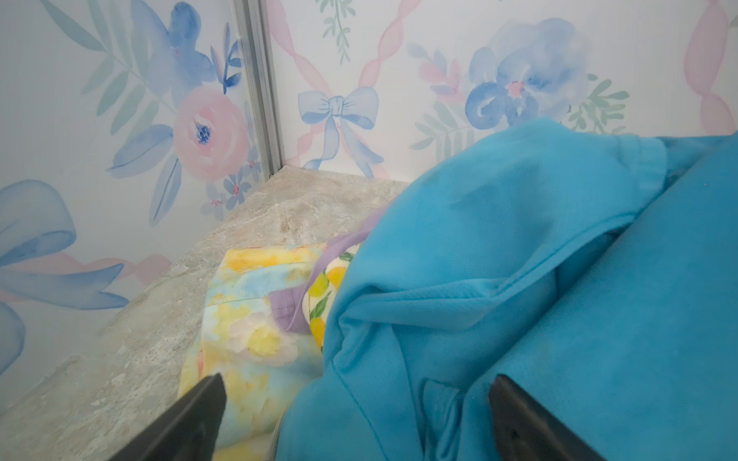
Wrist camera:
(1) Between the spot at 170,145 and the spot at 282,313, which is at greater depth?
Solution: The spot at 170,145.
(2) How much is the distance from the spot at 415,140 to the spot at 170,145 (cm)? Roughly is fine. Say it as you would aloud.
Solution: Thirty-five centimetres.
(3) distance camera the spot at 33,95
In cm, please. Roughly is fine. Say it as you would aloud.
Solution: Twenty centimetres.
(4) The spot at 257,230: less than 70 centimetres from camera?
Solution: Yep.
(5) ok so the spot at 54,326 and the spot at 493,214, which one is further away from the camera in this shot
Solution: The spot at 54,326.
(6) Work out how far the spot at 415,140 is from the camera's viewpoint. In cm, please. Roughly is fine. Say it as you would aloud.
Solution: Forty-seven centimetres.
